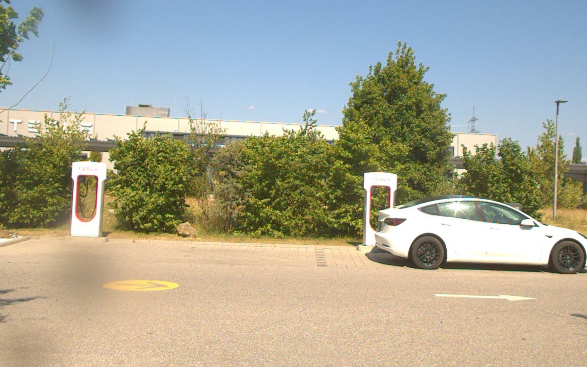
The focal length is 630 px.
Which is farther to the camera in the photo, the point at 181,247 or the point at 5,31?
the point at 5,31

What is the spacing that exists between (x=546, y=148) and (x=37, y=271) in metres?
35.0

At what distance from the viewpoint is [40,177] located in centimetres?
1754

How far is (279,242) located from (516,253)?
5546 millimetres

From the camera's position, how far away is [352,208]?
16.9 metres

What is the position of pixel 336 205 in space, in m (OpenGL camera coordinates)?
(1.26, -0.62, -18.48)

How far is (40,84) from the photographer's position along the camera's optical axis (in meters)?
16.0

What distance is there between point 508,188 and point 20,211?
43.7 feet

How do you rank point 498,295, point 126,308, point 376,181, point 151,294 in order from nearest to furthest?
point 126,308 < point 151,294 < point 498,295 < point 376,181

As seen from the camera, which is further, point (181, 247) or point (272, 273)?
point (181, 247)

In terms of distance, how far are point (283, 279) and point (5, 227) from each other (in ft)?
35.3

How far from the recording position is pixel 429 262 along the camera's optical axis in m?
12.7

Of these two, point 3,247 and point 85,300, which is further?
point 3,247

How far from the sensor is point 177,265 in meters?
11.7

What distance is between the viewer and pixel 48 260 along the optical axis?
1203cm

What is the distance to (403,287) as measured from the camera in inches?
375

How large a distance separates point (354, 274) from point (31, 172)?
10393 millimetres

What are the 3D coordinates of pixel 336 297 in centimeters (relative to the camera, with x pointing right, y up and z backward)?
(58, -146, -860)

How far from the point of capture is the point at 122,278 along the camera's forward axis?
9.63m

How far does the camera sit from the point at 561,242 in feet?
42.0

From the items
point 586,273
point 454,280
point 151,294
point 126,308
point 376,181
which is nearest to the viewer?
point 126,308

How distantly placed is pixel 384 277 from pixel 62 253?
6.60m

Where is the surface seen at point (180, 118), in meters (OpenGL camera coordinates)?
(-13.80, 7.60, -77.98)
